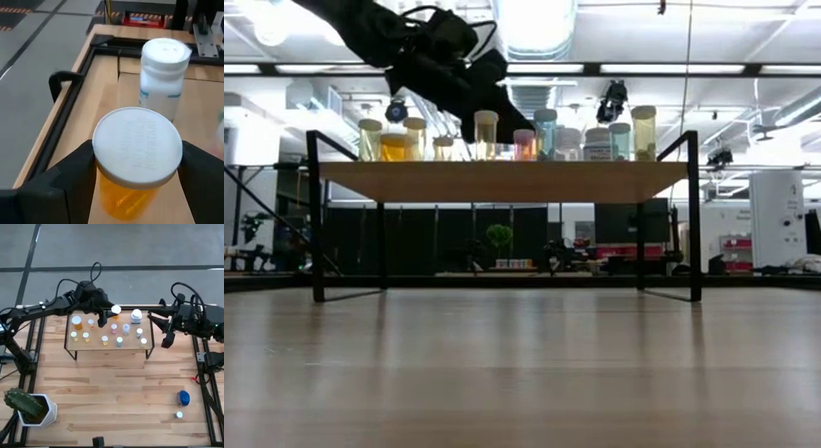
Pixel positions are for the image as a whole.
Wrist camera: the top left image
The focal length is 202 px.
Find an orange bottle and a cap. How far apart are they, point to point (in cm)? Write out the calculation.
Orange bottle: at (135, 162), depth ≈ 9.1 cm
Cap: at (137, 146), depth ≈ 9.6 cm
Gap in the image plane ≈ 0.7 cm
Depth gap = 9.6 - 9.1 = 0.5 cm
Straight-line distance = √(gap in the image plane² + depth gap²) = √(0.7² + 0.5²) = 0.9 cm
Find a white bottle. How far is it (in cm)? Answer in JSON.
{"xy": [163, 74], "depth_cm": 16.0}
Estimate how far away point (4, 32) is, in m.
2.26
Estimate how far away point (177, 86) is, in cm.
16.7
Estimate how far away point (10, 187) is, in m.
1.12
